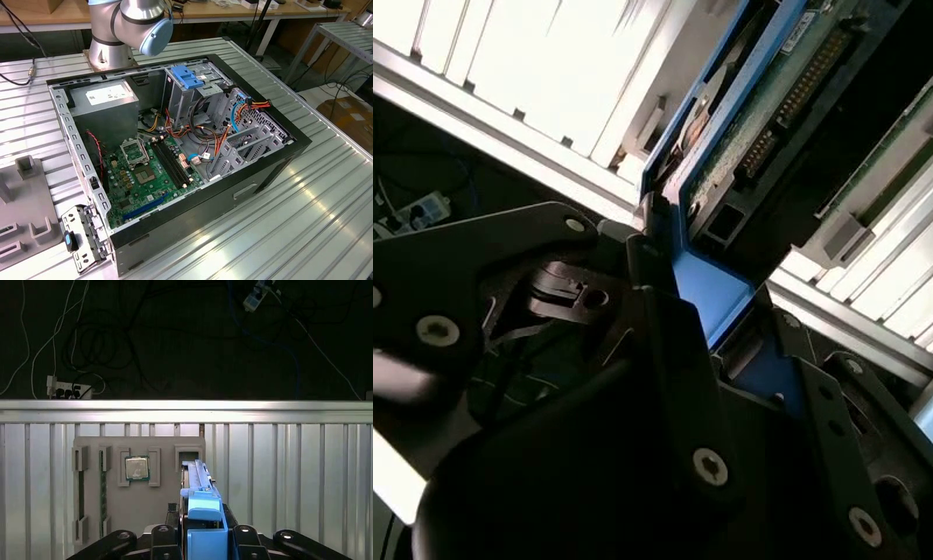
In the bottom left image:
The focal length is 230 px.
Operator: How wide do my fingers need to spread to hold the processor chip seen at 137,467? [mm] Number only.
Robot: 36
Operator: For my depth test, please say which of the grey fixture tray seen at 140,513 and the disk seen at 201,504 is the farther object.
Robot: grey fixture tray
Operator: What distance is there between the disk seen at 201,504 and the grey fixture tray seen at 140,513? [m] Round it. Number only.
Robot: 0.26
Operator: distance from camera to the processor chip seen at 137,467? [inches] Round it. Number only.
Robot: 14
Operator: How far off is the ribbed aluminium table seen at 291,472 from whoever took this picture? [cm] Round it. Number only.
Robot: 38
